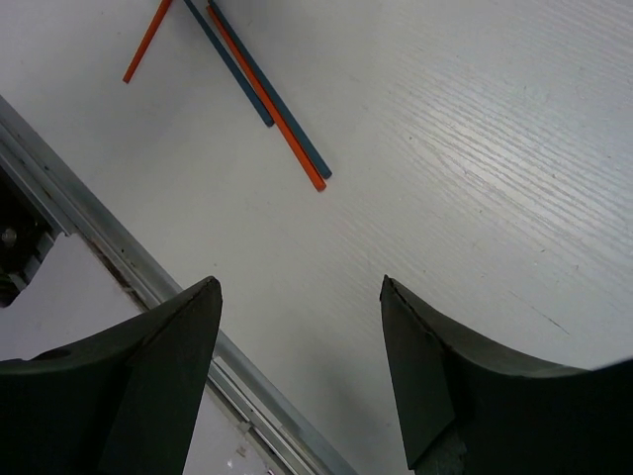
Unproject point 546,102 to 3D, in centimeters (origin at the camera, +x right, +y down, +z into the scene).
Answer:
(13.4, -8.2, 22.3)

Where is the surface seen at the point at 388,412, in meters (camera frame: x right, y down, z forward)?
(0.046, 0.109, 0.249)

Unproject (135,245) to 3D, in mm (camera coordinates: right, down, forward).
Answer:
(-161, 2, 340)

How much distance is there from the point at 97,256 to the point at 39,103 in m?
0.184

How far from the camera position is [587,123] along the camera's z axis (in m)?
0.215

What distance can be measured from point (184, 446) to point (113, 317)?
10.50 inches

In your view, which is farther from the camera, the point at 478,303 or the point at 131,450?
the point at 478,303

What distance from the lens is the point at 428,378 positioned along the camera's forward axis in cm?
8.9

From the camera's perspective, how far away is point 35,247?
1.271 ft

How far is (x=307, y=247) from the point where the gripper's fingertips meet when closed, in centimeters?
12.6

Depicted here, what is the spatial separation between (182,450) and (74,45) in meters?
0.422

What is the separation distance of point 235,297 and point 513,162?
0.210 m

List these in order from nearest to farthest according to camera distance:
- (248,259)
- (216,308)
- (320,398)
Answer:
(216,308), (320,398), (248,259)

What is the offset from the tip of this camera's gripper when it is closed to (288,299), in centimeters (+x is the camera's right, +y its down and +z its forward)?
(-1.4, 2.4, 12.9)

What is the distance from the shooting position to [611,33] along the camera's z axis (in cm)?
21.3

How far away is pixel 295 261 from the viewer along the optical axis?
27.8 centimetres

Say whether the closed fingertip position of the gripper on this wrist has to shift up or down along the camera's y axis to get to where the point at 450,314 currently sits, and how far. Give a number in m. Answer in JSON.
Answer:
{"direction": "down", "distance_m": 0.027}

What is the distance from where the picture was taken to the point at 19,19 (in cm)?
41.3

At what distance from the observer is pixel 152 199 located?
0.331 m

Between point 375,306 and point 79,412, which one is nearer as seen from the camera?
point 79,412

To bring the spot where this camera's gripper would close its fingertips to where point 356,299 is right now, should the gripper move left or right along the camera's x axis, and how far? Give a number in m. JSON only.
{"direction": "right", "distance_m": 0.033}

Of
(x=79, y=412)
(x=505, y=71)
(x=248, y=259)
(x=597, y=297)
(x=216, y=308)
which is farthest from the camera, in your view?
(x=248, y=259)

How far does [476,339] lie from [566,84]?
0.204 metres

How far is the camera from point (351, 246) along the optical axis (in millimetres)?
263

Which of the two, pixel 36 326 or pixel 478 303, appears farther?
pixel 36 326

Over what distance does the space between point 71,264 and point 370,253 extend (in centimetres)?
28.6

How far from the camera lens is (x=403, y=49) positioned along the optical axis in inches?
10.08
